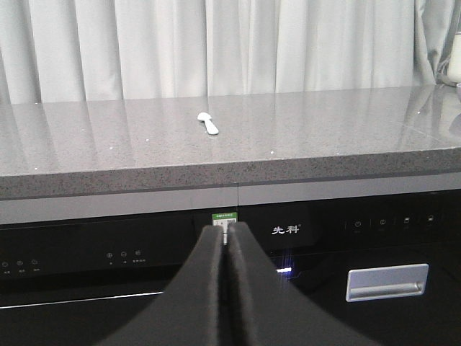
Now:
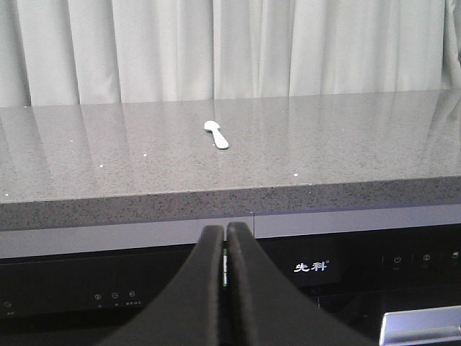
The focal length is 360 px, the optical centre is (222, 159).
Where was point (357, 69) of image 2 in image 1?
[337, 68]
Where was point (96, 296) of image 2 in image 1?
[108, 254]
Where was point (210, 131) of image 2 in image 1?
[203, 121]
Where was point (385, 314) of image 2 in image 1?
[350, 271]
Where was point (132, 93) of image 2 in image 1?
[134, 90]
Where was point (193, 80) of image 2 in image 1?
[188, 79]
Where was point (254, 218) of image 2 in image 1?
[238, 188]
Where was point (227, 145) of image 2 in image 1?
[217, 131]
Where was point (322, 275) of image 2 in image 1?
[295, 237]
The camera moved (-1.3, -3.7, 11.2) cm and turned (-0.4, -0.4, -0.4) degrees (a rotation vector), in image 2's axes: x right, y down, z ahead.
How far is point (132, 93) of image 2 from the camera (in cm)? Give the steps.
Match in image 1: (134, 90)
Lens distortion: small
Corrected for the turn = (134, 90) rotated by (0.4, 0.4, 0.4) degrees = (137, 87)
Parallax in y = 87 - 93 = -6 px, too small to triangulate
Depth ≈ 106.0 cm
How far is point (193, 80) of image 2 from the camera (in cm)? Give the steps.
Match in image 1: (188, 79)
Lens distortion: small
Corrected for the turn = (188, 79) rotated by (0.4, 0.4, 0.4) degrees = (191, 76)
Parallax in y = 76 - 80 = -4 px, too small to triangulate
Depth ≈ 106.4 cm
